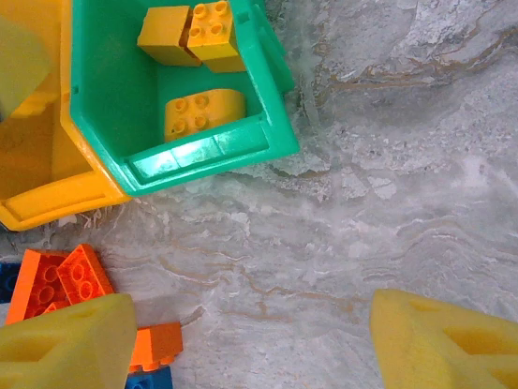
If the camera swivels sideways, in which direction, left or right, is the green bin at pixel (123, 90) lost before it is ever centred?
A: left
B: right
B
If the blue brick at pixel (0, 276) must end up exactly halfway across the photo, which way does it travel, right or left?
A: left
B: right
B
